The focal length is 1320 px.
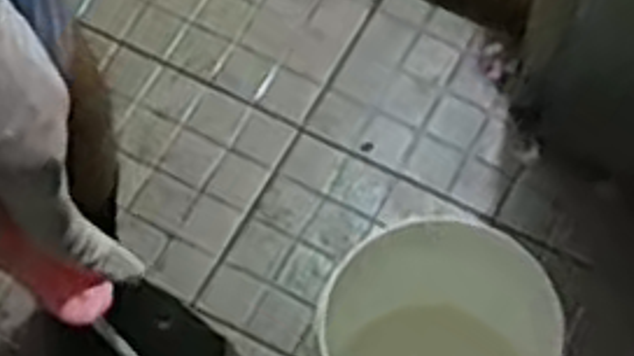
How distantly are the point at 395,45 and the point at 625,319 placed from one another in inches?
13.50

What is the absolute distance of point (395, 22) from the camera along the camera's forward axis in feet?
4.193

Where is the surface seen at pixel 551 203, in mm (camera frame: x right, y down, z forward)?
(211, 23, 1188)

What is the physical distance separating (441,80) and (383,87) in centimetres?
5.5

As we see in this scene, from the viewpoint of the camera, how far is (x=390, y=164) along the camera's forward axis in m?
1.212

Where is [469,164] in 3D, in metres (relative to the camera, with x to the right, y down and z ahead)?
(0.140, -0.013, 1.209)

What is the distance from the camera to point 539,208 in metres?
1.187

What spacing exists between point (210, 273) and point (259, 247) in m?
0.049

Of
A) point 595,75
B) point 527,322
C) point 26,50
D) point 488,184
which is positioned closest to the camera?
point 26,50

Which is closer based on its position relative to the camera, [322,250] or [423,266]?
[423,266]

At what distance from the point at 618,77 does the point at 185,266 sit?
404 mm

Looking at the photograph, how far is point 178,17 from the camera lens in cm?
127.2

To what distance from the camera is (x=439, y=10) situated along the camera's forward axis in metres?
1.272

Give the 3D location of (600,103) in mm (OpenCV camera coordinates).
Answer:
(235, -62, 1093)

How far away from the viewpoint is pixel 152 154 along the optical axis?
1205mm

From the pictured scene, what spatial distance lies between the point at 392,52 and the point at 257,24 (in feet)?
0.435

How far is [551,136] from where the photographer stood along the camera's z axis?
1.209m

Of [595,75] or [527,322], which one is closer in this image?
[527,322]

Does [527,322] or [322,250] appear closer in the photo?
[527,322]

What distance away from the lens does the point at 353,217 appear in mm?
1182

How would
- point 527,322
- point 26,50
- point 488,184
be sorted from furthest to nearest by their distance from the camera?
point 488,184 > point 527,322 > point 26,50

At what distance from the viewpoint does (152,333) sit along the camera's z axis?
1125mm

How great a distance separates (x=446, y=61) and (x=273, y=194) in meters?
0.215
